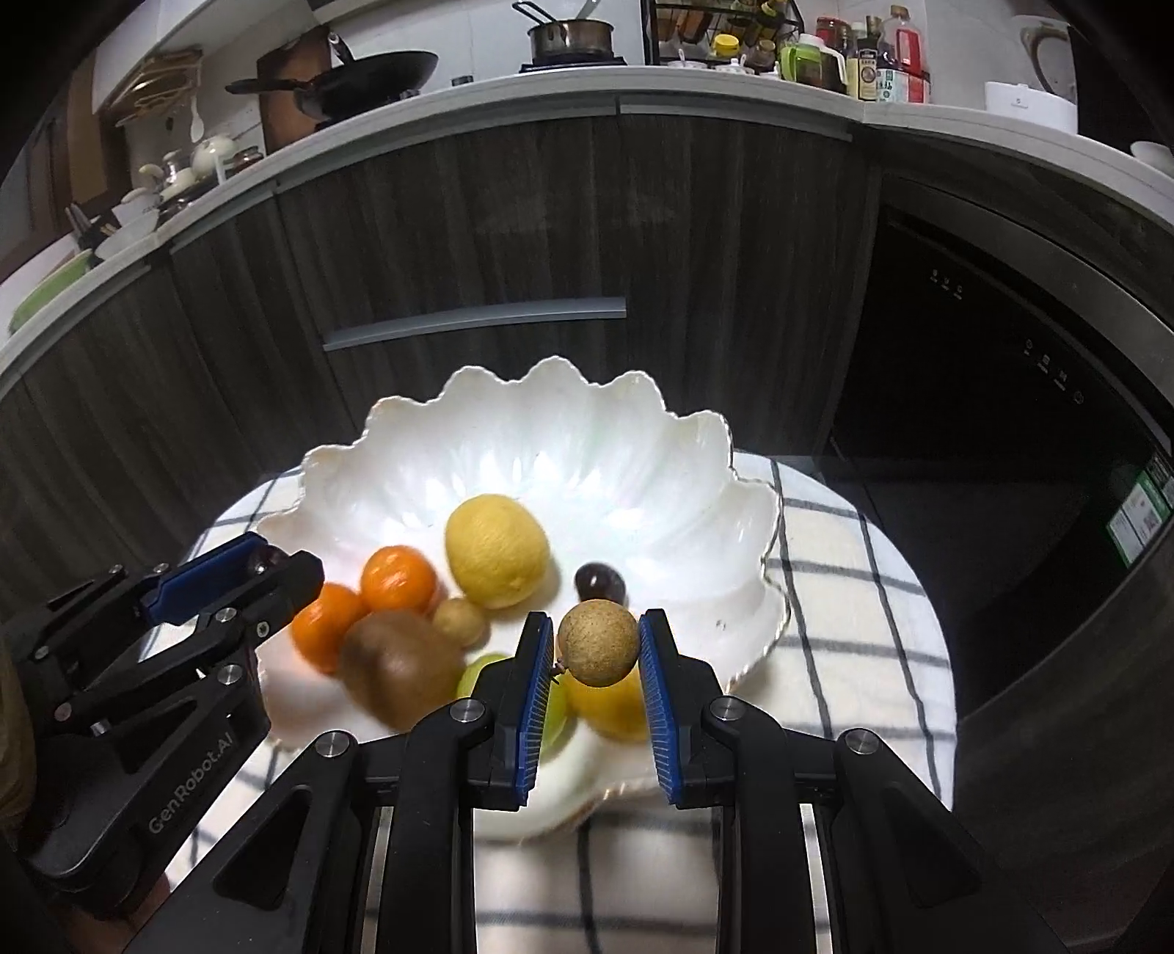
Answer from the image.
Edge to edge, how wide is the lemon at [499, 551], in centimetres? Leave out the unit. -> 5.1
Which has more distance from the camera: the white checked cloth at [625, 882] or the small tan round fruit at [596, 634]? -> white checked cloth
The lemon at [499, 551] is how far from the camera, in centimetres? Leave out the unit. -> 21.3
